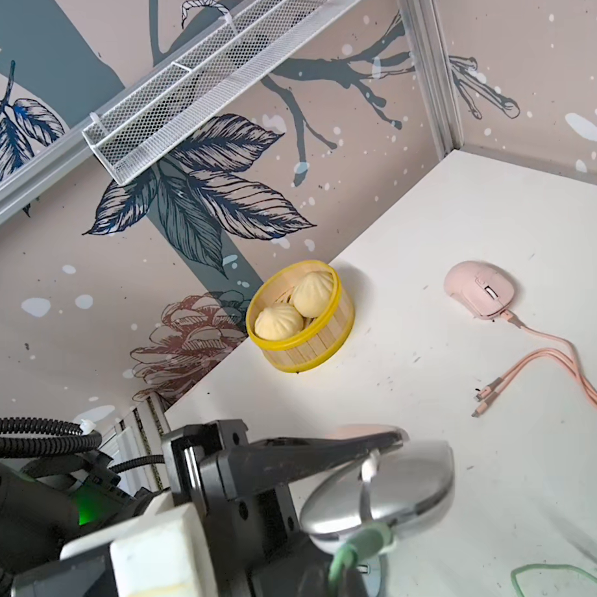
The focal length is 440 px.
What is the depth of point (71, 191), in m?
0.60
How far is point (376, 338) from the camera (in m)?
0.64
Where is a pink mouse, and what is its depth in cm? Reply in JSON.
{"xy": [475, 285], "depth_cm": 57.7}
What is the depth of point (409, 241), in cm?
74.0
